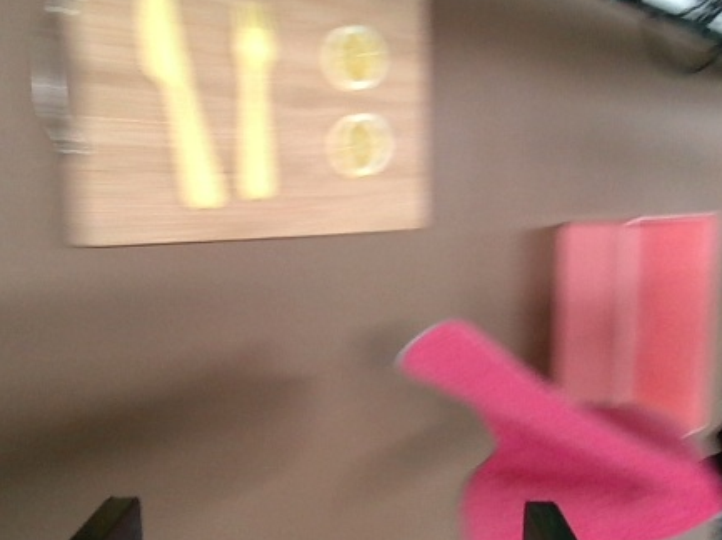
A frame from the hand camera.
### distance from camera to point (469,140)?
723 millimeters

### Is point (394,355) nearer the camera than the bin at (637,312), or is it the reverse?
Point (394,355)

### Relative to point (27,37), how far back does point (252,139) sit?
108 millimeters

### Is the cloth at (554,454) less than 200 millimeters from the camera?
No

### Say the depth of point (15,457).
463 millimeters

### How far away from the viewer does point (614,284) sit?
835 millimeters

### Kindly provide the distance between point (27,37) and the bin at (637,312).
914 millimeters

### 900 millimeters: is point (284,112) farther than that from the camera?
No

